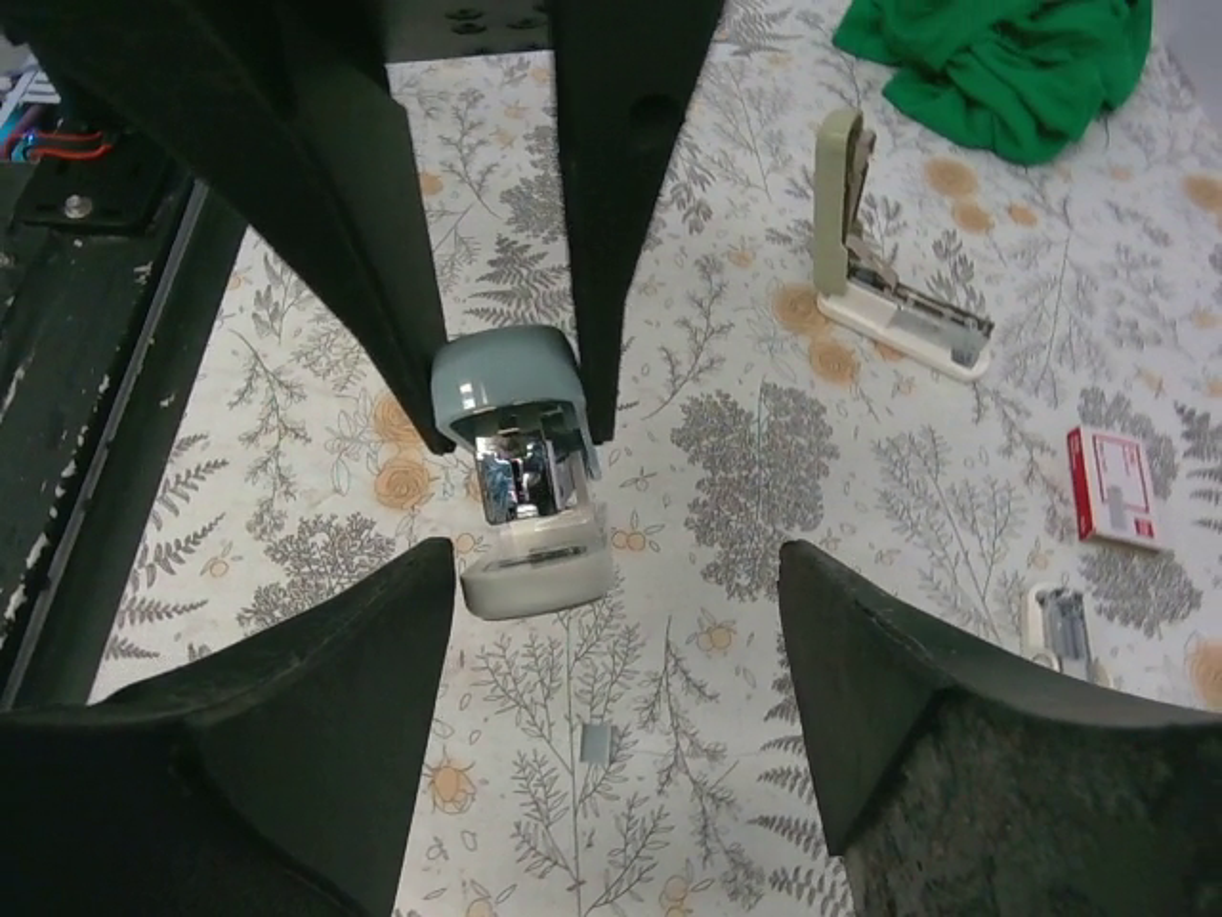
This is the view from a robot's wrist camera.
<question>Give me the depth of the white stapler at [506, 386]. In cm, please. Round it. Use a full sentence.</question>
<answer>Looking through the camera, the white stapler at [506, 386] is about 14 centimetres away.</answer>
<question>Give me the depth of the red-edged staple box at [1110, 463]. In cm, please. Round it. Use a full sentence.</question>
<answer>Looking through the camera, the red-edged staple box at [1110, 463] is about 40 centimetres away.</answer>
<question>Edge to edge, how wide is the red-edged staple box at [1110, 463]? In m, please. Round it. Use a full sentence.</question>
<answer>The span of the red-edged staple box at [1110, 463] from edge to edge is 0.04 metres.</answer>
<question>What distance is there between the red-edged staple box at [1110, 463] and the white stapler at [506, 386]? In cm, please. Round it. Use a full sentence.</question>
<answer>The estimated distance from the white stapler at [506, 386] to the red-edged staple box at [1110, 463] is 39 centimetres.</answer>
